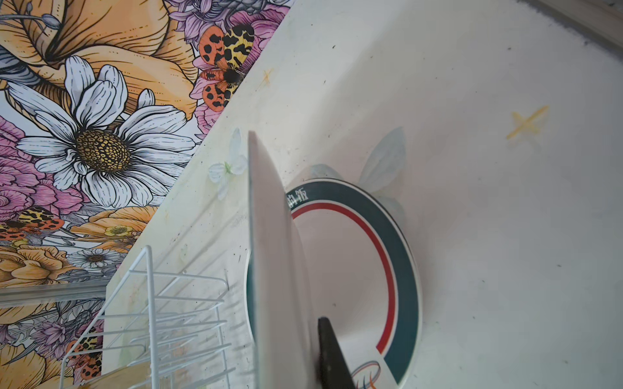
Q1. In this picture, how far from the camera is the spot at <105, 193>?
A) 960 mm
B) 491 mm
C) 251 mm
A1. B) 491 mm

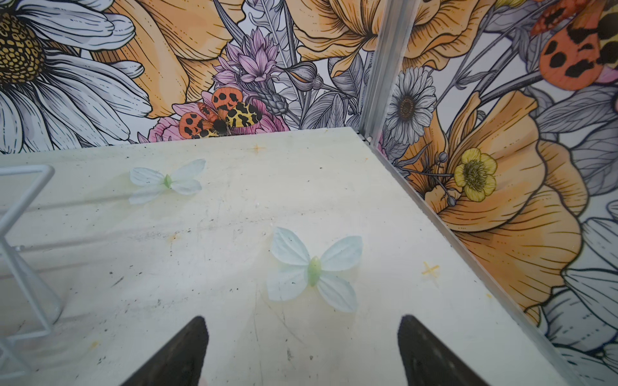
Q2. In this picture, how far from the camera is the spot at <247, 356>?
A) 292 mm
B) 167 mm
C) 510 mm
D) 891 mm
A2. B) 167 mm

